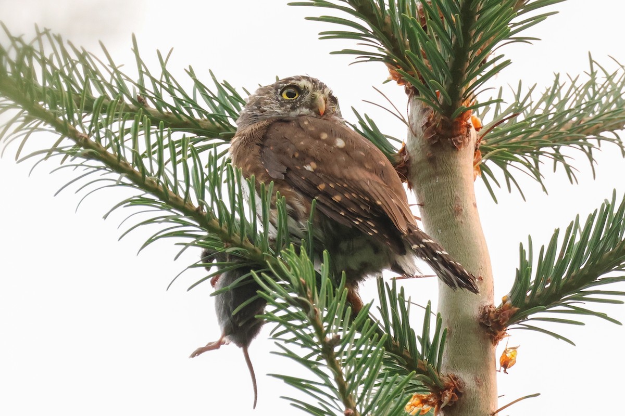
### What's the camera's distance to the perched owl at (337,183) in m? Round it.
0.53 meters

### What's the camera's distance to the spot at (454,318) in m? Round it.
0.44 meters

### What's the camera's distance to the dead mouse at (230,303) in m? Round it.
0.47 meters

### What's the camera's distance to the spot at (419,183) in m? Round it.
0.48 meters

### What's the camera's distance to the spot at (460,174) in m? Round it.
0.47 meters

